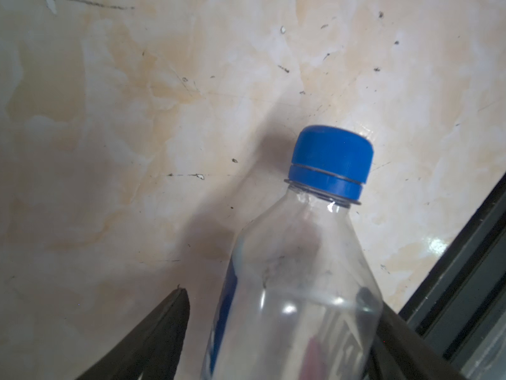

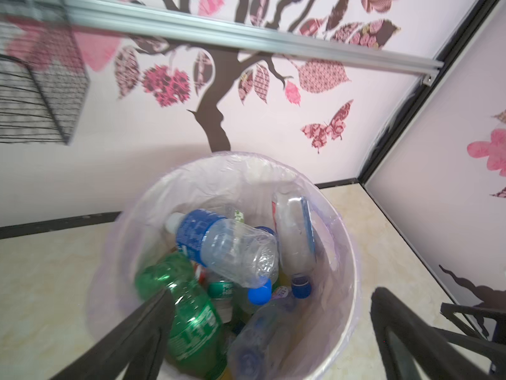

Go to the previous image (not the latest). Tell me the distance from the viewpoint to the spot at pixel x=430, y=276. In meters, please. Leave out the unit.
0.128
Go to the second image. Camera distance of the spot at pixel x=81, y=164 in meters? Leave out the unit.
0.474
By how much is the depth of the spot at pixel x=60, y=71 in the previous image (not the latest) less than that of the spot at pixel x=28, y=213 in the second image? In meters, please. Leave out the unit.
0.415
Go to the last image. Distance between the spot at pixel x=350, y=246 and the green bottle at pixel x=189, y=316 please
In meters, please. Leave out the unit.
0.201
